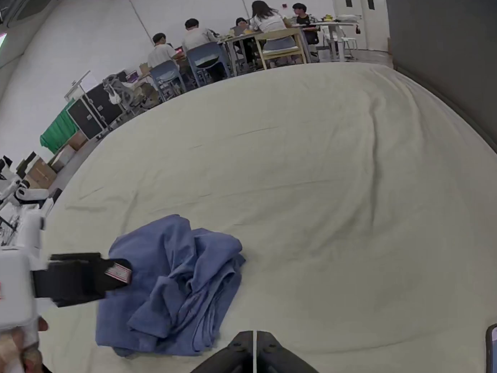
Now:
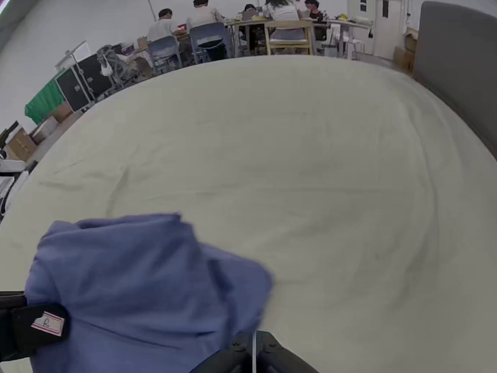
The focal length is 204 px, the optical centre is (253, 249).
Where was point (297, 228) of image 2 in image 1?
[246, 220]
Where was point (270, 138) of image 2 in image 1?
[239, 154]
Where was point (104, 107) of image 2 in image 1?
[118, 134]
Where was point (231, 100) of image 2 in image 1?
[216, 124]
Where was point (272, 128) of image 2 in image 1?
[242, 146]
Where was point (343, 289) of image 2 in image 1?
[274, 259]
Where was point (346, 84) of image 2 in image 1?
[318, 90]
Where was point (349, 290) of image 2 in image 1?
[279, 259]
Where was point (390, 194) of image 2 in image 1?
[330, 183]
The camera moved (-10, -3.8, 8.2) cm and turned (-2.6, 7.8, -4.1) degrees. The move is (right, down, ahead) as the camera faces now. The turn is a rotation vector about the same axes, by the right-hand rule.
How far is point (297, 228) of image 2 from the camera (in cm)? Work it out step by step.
Same point in image 1: (246, 220)
Lens distortion: small
Without the rotation = (246, 220) rotated by (2.6, -7.8, 4.1) degrees = (220, 209)
Shift in x = 220 - 297 = -77 px
Pixels from centre = 220 - 253 = -33 px
Depth = (focal length · move right - pixels from centre · move ahead) / shift = (204 · (-10) - (-33) · 8.2) / (-77) = (-2040 - (-270.6)) / (-77) = -1769.4 / (-77) = 23.0 cm
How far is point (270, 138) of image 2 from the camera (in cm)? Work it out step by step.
Same point in image 1: (239, 154)
Lens distortion: too large to triangulate
Estimated depth ≈ 31.7 cm
